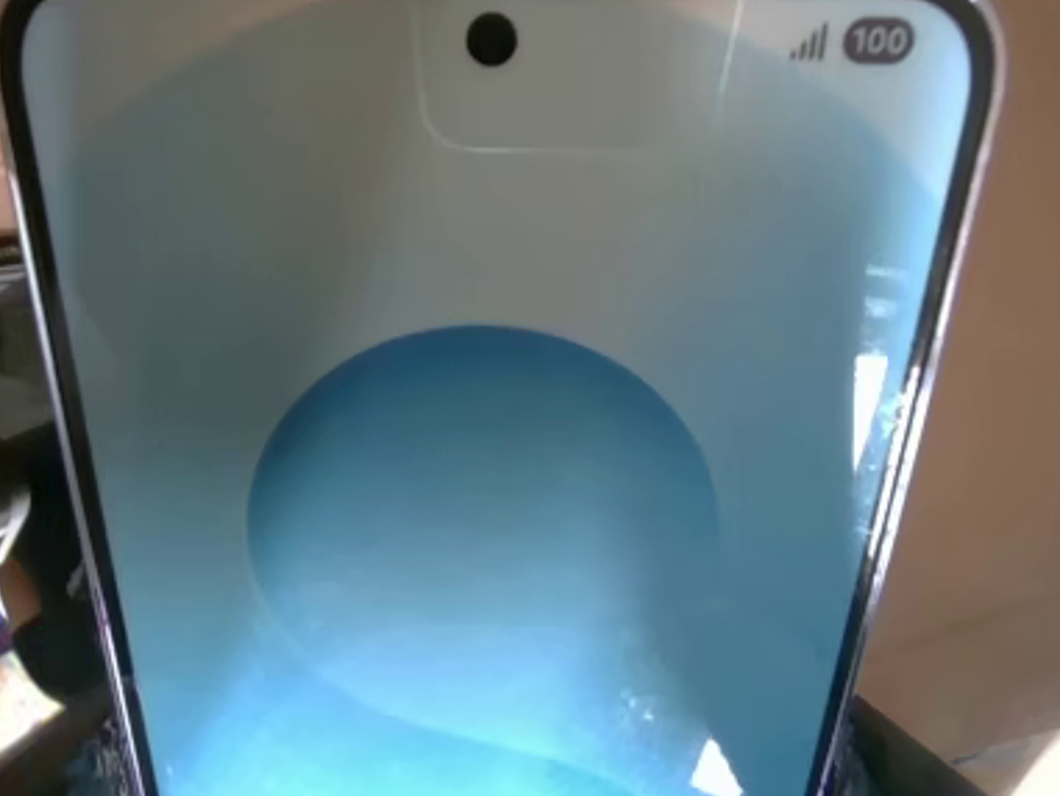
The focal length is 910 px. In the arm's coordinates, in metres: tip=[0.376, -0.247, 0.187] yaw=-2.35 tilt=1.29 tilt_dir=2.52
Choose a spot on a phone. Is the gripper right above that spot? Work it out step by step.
Phone: pixel (496, 215)
Where the gripper would land: (479, 736)
Error right in the image ≈ 0.025 m
Error up in the image ≈ 0.022 m
Image right, in the arm's axes = (cos(yaw), sin(yaw)) = (cos(-2.35), sin(-2.35)) = (-0.703, -0.711)
Image up, in the arm's axes = (-sin(yaw), cos(yaw)) = (0.711, -0.703)
Move = error right * image right + error up * image up = 0.025 * (-0.703, -0.711) + 0.022 * (0.711, -0.703) = (-0.002, -0.033) m
Target = tip + move = (0.376, -0.247) + (-0.002, -0.033) = (0.374, -0.280) m
Length of the move = sqrt((-0.002)^2 + (-0.033)^2) = 0.033 m
Lined up (within 0.02 m)? 0.033 >= 0.02, so no
